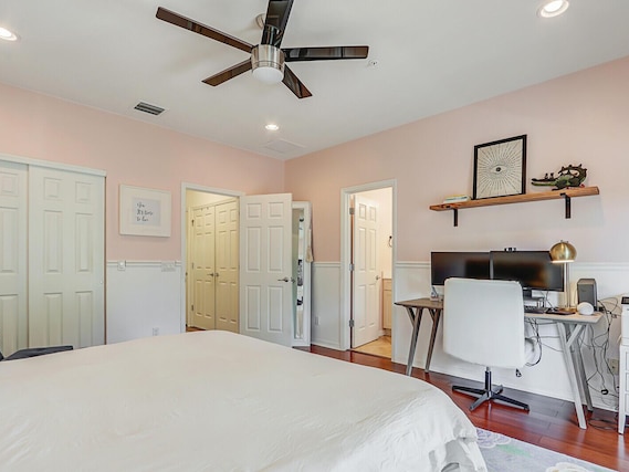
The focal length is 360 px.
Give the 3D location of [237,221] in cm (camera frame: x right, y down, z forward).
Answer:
(-109, -20, 518)

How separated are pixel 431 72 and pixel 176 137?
9.41ft

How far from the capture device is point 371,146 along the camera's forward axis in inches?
167

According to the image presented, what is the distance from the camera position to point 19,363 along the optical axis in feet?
5.82

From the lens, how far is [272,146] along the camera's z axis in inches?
185

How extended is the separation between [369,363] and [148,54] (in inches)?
137

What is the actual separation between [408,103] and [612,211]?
6.16 ft

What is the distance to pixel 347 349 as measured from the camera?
4.48 m

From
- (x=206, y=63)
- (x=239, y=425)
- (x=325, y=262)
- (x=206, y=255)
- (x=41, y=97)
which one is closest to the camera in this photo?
(x=239, y=425)

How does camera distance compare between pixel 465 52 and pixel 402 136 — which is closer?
pixel 465 52

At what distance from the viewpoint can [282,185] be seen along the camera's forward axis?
5.35 metres

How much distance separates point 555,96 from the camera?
2893 millimetres

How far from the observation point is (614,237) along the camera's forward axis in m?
2.59

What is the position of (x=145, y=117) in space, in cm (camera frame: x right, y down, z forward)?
(-175, -123, 384)

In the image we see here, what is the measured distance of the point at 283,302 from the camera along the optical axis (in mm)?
4571

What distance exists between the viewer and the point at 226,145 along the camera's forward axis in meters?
4.66

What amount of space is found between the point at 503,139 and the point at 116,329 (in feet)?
13.5

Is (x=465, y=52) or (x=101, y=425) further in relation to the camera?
(x=465, y=52)

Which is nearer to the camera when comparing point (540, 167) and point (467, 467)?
point (467, 467)

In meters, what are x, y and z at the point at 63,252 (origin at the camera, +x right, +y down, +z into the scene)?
(-2.31, 0.15, 3.45)

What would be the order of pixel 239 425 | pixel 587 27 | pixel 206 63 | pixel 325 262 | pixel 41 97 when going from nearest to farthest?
pixel 239 425 < pixel 587 27 < pixel 206 63 < pixel 41 97 < pixel 325 262

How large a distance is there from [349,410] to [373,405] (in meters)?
0.09

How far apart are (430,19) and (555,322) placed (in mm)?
2154
